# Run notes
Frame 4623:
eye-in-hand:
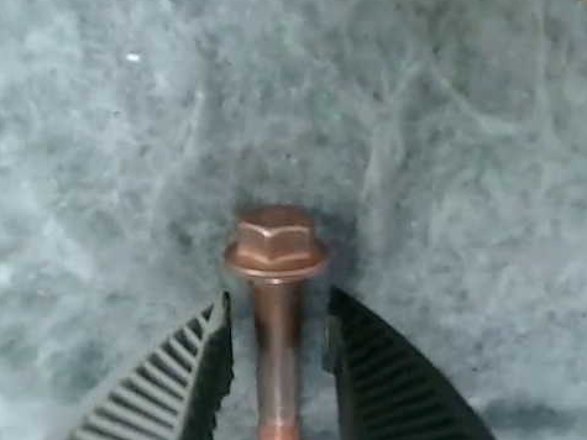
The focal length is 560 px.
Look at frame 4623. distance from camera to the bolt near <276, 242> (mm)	108
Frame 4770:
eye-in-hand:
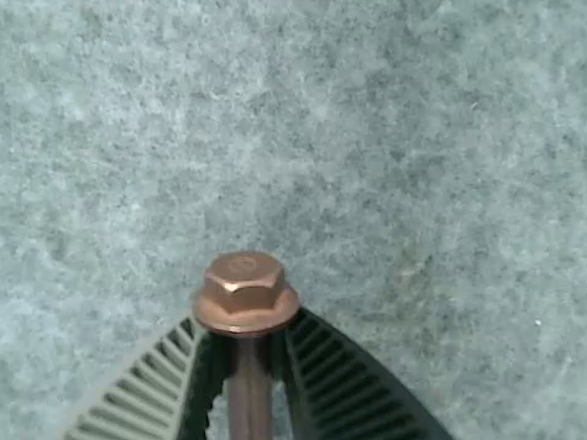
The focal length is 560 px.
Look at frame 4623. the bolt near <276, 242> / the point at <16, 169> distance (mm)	55
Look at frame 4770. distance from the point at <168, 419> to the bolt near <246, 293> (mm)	30
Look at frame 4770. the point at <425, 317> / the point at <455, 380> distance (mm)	19
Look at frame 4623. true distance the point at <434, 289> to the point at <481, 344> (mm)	21
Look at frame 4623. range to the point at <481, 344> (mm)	136
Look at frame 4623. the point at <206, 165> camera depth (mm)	116
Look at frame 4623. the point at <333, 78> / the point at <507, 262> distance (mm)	58
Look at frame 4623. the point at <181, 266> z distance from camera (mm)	122
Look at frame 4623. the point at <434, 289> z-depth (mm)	129
